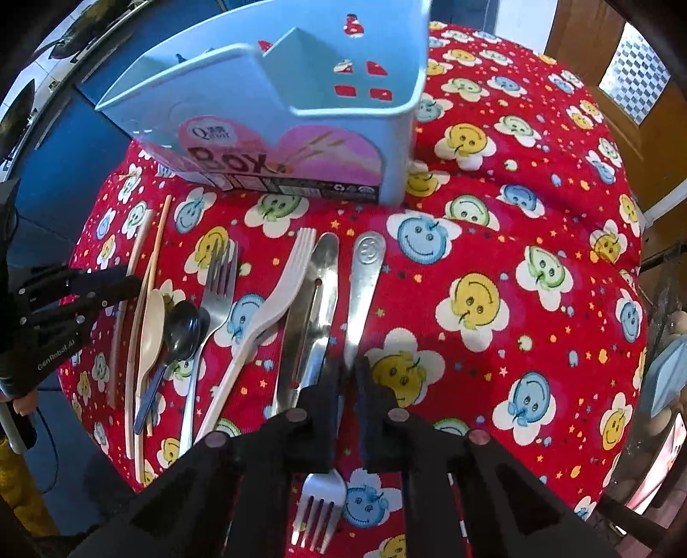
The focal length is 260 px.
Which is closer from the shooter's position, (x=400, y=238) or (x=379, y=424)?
(x=379, y=424)

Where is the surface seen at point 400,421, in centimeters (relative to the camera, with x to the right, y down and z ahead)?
(1.7, 3.7, 7.2)

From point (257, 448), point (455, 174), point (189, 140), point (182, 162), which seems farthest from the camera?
point (455, 174)

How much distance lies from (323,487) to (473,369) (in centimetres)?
10.0

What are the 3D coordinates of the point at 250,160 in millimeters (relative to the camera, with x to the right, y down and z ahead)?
(-51, -74, 121)

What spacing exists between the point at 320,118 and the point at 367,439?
0.366 ft

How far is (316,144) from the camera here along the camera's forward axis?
101mm

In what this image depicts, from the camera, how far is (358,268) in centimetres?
13.4

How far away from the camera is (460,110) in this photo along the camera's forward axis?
0.471 feet

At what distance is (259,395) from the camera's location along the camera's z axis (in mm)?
130

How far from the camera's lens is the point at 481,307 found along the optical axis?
11.9 centimetres

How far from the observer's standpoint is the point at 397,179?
0.125m

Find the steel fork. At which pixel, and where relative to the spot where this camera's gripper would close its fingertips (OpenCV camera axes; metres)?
(359, 295), offset (0.006, -0.038, 0.002)

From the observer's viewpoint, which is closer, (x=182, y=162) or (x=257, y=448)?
(x=257, y=448)

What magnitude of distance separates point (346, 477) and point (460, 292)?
11.2cm

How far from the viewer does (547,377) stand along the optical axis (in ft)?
0.344

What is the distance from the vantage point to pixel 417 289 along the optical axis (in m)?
0.127

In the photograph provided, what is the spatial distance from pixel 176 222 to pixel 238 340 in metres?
0.110
